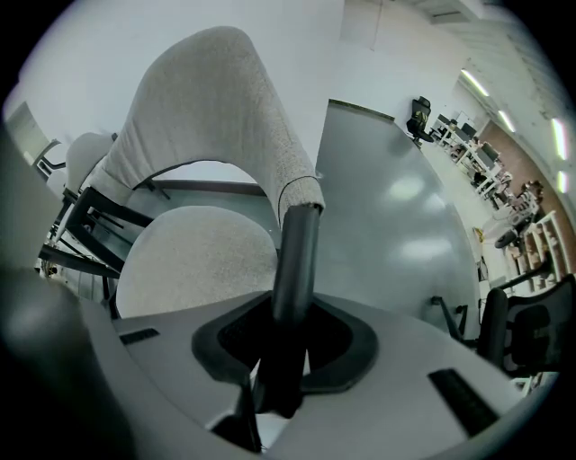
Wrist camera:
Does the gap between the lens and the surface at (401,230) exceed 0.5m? yep
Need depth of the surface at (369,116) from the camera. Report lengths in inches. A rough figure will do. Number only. 74
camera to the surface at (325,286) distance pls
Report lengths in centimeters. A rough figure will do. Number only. 68
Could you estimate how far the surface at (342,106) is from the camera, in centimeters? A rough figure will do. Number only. 193
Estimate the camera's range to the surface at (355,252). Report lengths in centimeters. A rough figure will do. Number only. 76
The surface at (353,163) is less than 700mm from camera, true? nope
